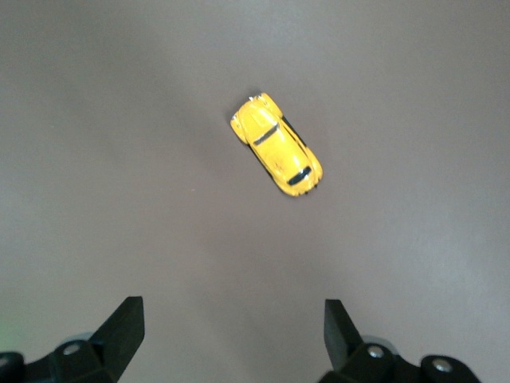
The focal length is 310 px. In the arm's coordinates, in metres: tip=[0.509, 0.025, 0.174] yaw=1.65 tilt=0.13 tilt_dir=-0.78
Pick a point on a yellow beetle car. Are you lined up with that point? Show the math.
Yellow beetle car: at (259, 124)
Going straight down, the gripper lands at: (260, 216)
Offset right in the image ≈ 0.003 m
Offset up in the image ≈ 0.097 m
Image right, in the arm's axes = (cos(yaw), sin(yaw)) = (cos(1.65), sin(1.65)) = (-0.079, 0.997)
Image up, in the arm's axes = (-sin(yaw), cos(yaw)) = (-0.997, -0.079)
Move = offset right × image right + offset up × image up = 0.003 × (-0.079, 0.997) + 0.097 × (-0.997, -0.079) = (-0.097, -0.005) m
Goal = tip + move = (0.509, 0.025) + (-0.097, -0.005) = (0.412, 0.020) m
Length of the move = √((-0.097)² + (-0.005)²) = 0.097 m
Lined up (within 0.02 m)? 0.097 ≥ 0.02, so no
